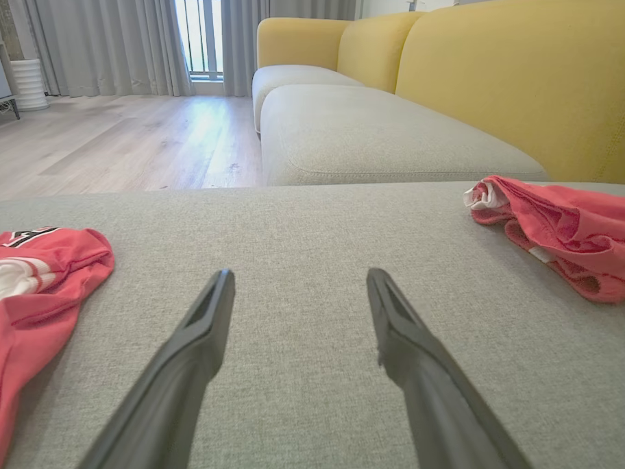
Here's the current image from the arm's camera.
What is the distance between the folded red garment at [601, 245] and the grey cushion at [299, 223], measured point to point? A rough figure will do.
22 centimeters
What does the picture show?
Two open gripper fingers face a grey sofa seat with a red garment on either side, with yellow backrests, a wooden floor and grey curtains beyond.
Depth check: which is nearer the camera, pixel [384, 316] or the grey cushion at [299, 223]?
pixel [384, 316]
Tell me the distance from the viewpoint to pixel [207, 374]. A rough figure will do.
8 centimeters
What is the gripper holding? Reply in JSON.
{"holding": null}
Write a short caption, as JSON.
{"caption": "Red garments on a sofa in a living room"}
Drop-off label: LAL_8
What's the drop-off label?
LAL_8
